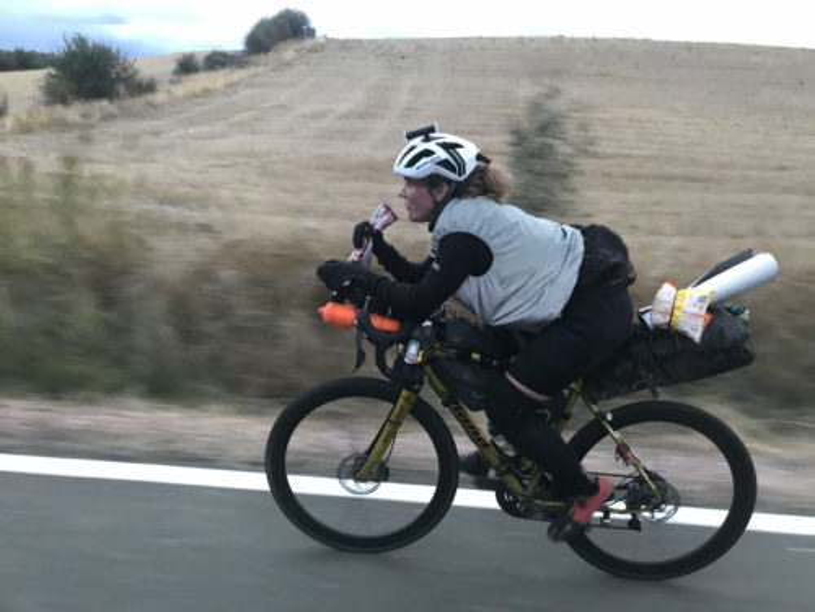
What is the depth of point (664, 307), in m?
3.084
